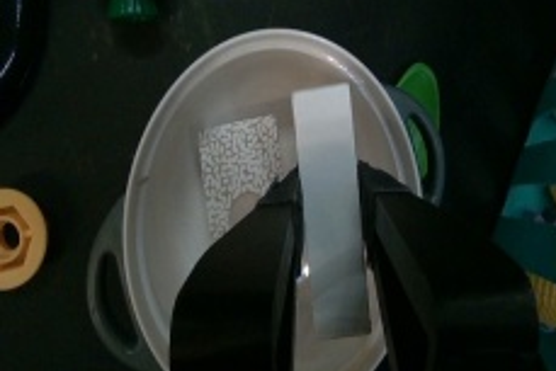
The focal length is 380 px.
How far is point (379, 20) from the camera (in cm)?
19.5
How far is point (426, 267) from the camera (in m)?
0.081
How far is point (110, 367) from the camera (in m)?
0.172
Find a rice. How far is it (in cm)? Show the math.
Position in the image: (239, 168)
Edges: (201, 182), (280, 169)
Span in the image = sqrt((280 - 201)**2 + (182 - 169)**2) = 80 px
True span ~ 3.4 cm
Depth = focal length * true span / span in the image = 380 * 3.4 / 80 = 16.1 cm
